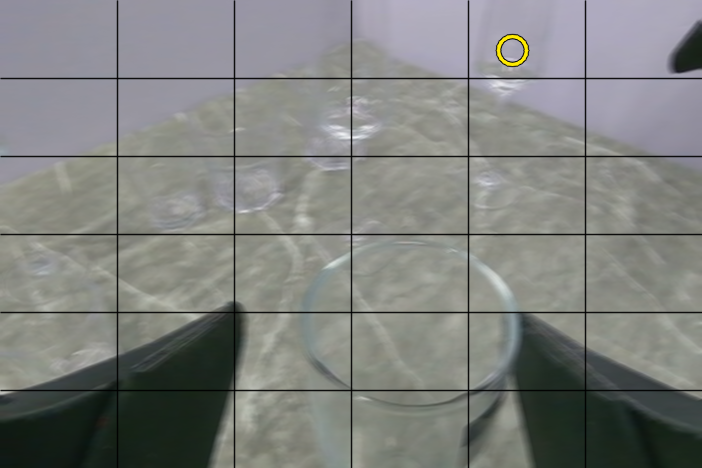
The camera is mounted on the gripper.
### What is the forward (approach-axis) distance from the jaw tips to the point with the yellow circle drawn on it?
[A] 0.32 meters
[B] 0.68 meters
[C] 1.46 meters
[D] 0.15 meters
A

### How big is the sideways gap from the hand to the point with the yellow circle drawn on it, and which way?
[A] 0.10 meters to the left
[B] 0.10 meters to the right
B

